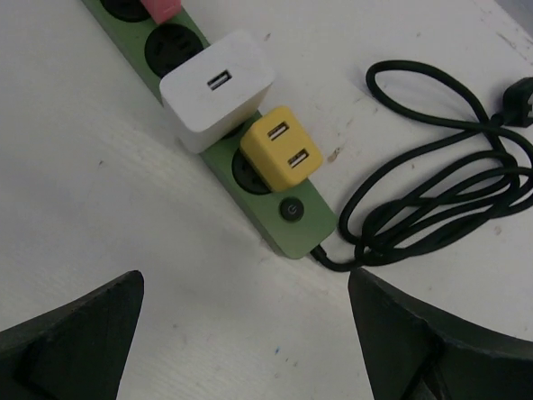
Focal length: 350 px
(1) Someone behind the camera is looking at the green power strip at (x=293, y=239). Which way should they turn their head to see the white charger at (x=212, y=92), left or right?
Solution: left
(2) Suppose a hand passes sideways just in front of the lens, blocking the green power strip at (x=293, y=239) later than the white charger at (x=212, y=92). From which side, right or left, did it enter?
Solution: left
